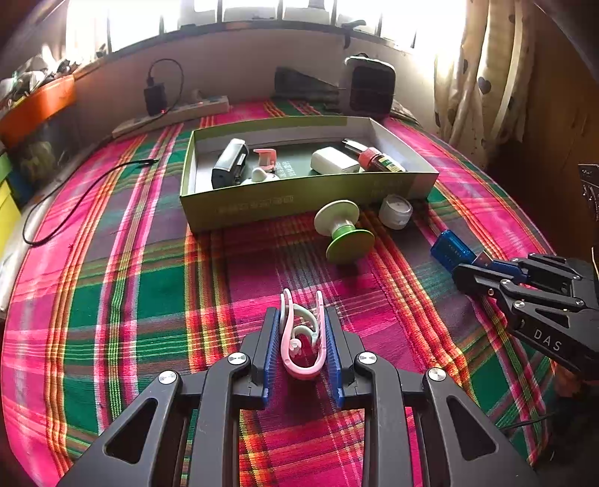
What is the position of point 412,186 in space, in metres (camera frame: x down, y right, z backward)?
(-0.067, 0.112, -0.200)

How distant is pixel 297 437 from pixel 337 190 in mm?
170

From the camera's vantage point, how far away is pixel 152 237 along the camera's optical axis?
16.2 cm

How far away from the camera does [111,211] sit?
18.2cm

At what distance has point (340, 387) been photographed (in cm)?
6.7

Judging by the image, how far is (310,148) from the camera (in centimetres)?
26.6

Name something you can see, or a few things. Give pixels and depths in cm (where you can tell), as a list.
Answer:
- green-and-white spool [342,232]: 14.4 cm
- pink-and-mint curled plastic clip [303,337]
- small white jar [395,212]: 17.4 cm
- pink-and-green plaid cloth [149,299]: 12.8 cm
- open green cardboard box [262,206]: 16.8 cm

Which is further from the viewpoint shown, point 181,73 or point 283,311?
point 181,73

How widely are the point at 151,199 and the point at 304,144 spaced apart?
0.194 metres

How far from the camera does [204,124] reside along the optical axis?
335 mm

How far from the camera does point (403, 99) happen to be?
1.797 feet

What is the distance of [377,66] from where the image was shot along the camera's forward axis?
1.012 ft

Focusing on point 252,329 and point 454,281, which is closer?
point 252,329

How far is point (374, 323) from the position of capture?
5.12 inches

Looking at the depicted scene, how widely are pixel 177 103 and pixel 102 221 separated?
0.364 metres

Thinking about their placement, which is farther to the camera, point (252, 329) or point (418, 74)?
point (418, 74)

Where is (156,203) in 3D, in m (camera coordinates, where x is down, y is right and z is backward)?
(-0.049, -0.138, -0.189)

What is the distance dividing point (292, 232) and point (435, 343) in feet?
0.426
